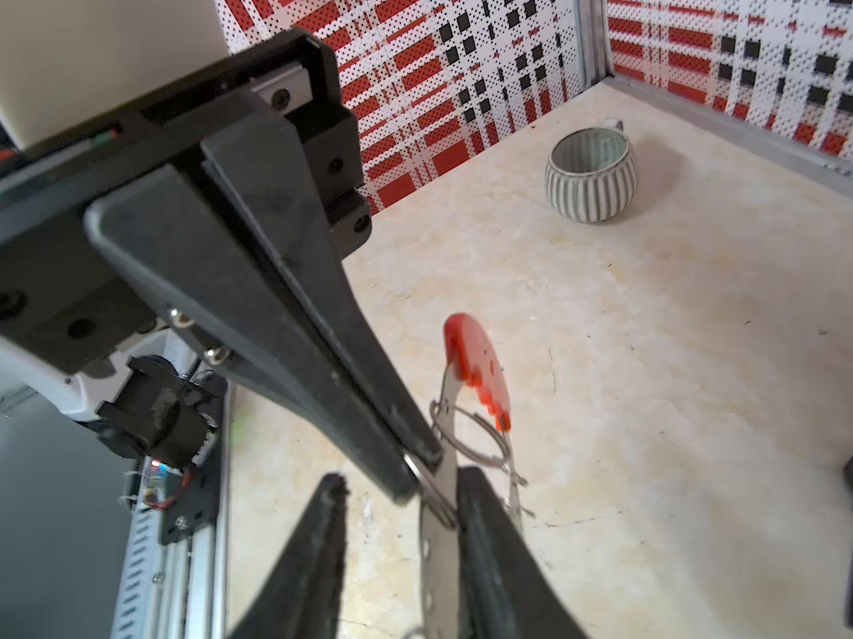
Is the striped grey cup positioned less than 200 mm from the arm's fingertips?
nope
